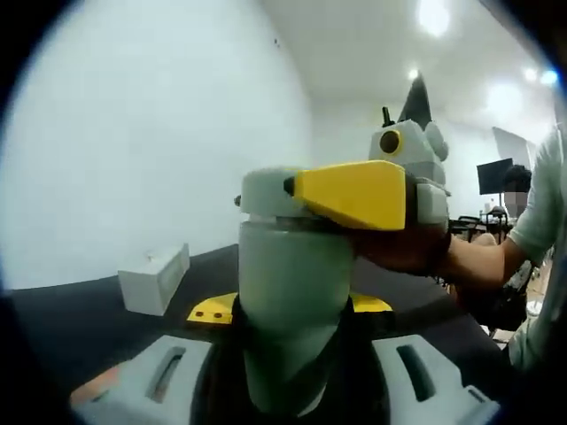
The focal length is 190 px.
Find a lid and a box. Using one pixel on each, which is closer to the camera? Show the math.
Lid: pixel (270, 195), depth: about 6.9 cm
Box: pixel (155, 279), depth: about 18.8 cm
Depths: 6.9 < 18.8
Answer: lid
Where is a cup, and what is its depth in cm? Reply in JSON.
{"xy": [292, 301], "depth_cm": 7.0}
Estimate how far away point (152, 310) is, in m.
0.18
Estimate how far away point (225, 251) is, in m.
0.63
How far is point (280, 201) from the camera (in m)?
0.07
